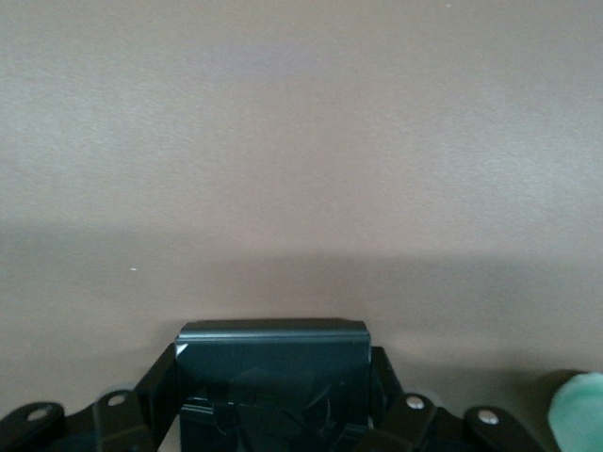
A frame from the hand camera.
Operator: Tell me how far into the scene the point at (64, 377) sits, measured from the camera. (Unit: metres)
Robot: approx. 0.149 m
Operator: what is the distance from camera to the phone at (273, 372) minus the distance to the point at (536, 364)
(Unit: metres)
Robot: approx. -0.025 m
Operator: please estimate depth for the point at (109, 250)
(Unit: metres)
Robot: approx. 0.147 m
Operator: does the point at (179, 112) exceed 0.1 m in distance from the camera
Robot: yep
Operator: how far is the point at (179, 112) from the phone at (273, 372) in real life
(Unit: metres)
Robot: approx. 0.107 m
